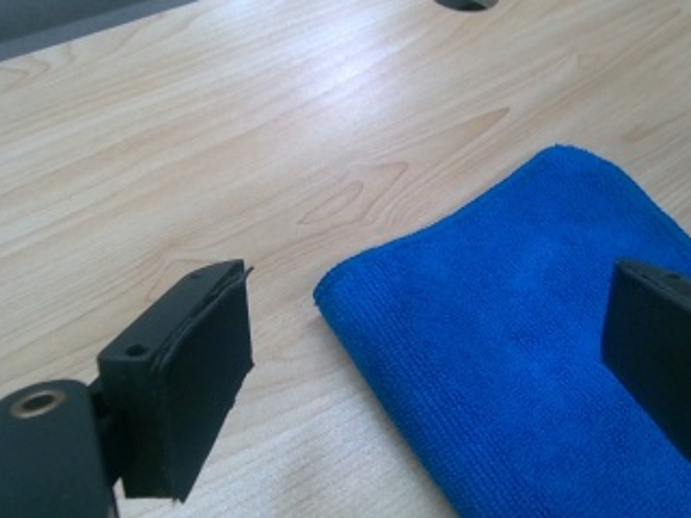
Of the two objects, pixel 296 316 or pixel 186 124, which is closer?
pixel 296 316

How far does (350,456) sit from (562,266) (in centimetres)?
11.4

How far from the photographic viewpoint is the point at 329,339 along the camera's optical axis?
0.179 meters

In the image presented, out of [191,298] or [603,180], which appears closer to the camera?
[191,298]

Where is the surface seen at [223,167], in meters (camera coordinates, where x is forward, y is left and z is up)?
(0.227, 0.057, 0.044)

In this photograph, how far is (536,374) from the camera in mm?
165

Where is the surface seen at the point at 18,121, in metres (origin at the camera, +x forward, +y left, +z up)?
(0.244, 0.163, 0.069)

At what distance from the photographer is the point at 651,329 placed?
79 millimetres

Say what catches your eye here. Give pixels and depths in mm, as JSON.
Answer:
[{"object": "cloth", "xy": [566, 357], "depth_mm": 170}]

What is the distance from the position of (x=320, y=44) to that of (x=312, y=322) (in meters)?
0.181

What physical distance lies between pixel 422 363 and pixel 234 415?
6.7 centimetres

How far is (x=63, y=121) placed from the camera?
0.244 m

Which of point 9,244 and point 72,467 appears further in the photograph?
point 9,244

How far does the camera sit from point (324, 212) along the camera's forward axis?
211 millimetres

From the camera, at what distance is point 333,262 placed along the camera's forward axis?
19.7 centimetres

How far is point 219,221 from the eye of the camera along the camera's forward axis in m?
0.209

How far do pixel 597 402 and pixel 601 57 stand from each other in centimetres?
21.9

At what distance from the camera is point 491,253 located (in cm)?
19.1
